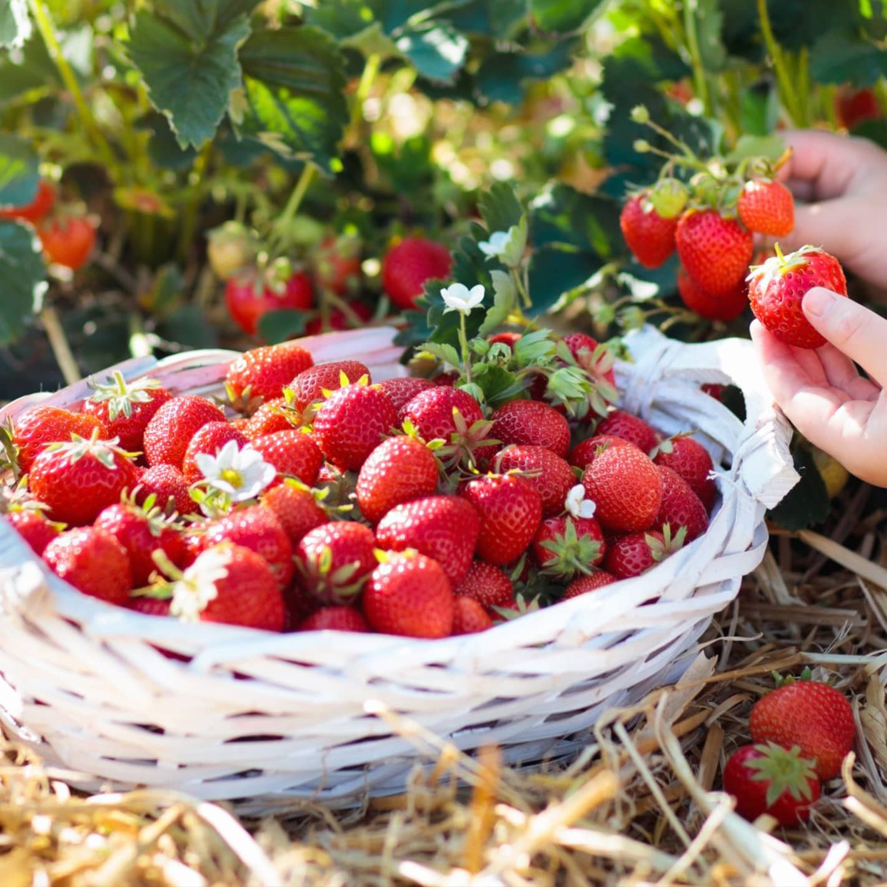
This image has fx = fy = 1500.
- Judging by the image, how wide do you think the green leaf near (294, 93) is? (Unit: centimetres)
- 5.0 centimetres
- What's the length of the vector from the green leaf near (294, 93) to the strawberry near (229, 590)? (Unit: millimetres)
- 347 millimetres
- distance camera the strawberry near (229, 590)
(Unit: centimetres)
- 47.9 centimetres
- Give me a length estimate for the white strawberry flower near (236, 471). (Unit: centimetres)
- 2.8 centimetres
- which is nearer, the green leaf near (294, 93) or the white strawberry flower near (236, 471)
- the white strawberry flower
